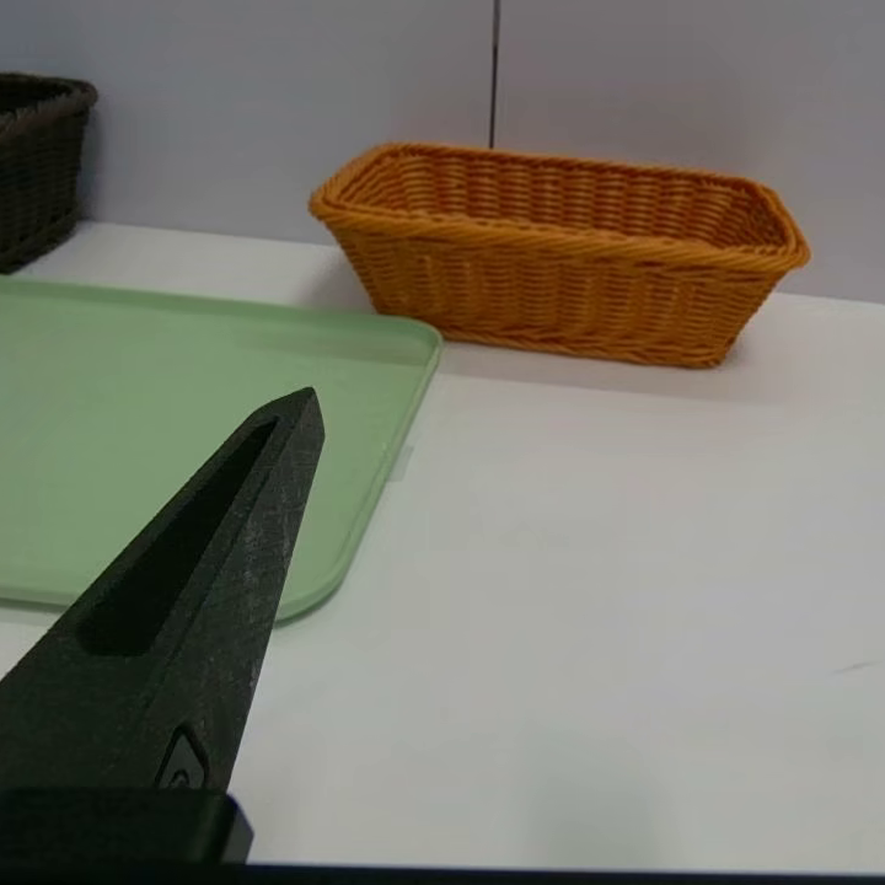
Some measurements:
Longest side of the brown basket at (545,253) — how long in mm? A rough figure will do. Don't use digits.
Two hundred fifty-three millimetres.
